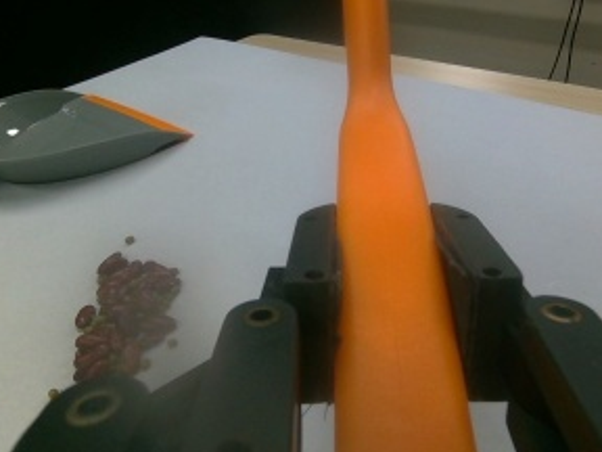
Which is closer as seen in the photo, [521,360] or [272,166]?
[521,360]

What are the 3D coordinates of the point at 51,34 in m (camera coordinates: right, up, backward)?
(-0.450, 0.347, -0.852)

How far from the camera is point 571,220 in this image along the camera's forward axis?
0.25m

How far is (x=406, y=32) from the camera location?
150.7 cm

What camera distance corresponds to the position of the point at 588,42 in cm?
118.5

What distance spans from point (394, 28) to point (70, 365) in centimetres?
156.3

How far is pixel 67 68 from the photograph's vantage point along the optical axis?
35.04 inches

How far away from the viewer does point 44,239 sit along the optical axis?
0.31m

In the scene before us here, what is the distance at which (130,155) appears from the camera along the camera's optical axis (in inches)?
14.50

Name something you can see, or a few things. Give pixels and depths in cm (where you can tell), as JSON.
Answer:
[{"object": "beans", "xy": [124, 314], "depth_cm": 23.9}, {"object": "dustpan", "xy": [44, 139], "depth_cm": 43.0}, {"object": "brush handle", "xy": [375, 143]}]

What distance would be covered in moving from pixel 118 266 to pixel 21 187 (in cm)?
15.5

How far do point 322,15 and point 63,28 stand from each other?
0.74 metres

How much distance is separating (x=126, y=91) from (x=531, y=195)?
0.43m

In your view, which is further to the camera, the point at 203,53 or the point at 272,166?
the point at 203,53

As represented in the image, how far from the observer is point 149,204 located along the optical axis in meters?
0.32

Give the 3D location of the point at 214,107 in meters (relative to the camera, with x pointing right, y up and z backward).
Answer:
(-0.082, 0.114, -0.443)

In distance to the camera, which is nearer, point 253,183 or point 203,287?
point 203,287

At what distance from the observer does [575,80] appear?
125.5 cm
